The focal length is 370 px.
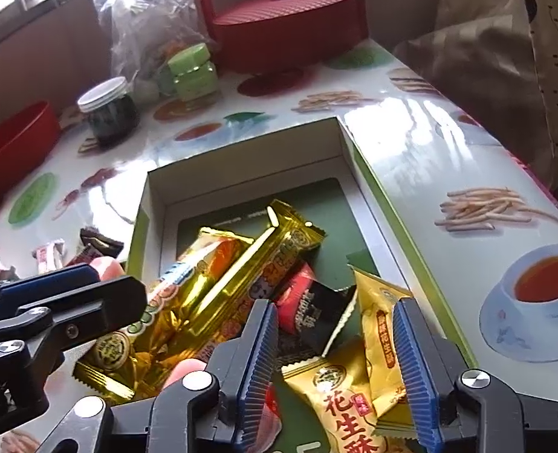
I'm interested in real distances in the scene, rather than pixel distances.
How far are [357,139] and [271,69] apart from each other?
219mm

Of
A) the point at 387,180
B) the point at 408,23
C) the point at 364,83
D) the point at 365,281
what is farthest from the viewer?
the point at 408,23

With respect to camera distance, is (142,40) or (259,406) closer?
(259,406)

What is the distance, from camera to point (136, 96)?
45.9 centimetres

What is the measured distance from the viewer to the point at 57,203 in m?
0.35

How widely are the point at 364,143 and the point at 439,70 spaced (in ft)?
1.30

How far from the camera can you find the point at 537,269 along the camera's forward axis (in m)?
0.16

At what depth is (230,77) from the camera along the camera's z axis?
0.47 m

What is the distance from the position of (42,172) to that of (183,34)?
0.881ft

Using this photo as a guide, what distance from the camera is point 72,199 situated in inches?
13.70

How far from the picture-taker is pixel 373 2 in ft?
1.95

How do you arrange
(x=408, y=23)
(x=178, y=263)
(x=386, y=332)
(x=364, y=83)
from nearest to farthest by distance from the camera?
1. (x=386, y=332)
2. (x=178, y=263)
3. (x=364, y=83)
4. (x=408, y=23)

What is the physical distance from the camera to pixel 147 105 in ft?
1.56

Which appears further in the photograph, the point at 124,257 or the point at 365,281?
the point at 124,257

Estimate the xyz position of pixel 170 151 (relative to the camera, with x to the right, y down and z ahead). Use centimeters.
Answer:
(-11.0, -7.3, 35.8)

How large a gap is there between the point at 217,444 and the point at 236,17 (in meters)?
0.49

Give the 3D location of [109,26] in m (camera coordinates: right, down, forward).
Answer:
(-0.276, -0.304, 0.478)

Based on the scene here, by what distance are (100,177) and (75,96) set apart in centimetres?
39.4

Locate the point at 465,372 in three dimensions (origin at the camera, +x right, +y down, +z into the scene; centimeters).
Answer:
(4.2, 3.5, 7.4)

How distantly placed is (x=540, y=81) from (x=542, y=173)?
0.15 metres

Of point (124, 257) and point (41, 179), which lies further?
point (41, 179)

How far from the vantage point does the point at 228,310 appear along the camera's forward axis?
0.17 metres

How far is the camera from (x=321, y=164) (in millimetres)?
273
